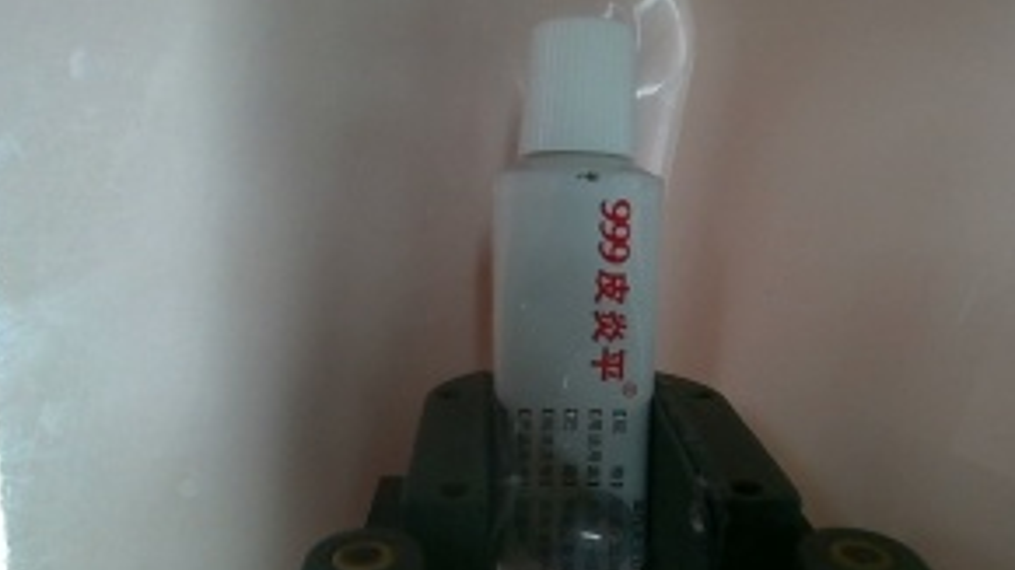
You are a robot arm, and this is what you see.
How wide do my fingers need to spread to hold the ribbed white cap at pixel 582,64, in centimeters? I'd estimate 1.3 cm.
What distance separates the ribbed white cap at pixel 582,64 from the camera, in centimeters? It's about 9.5 cm away.
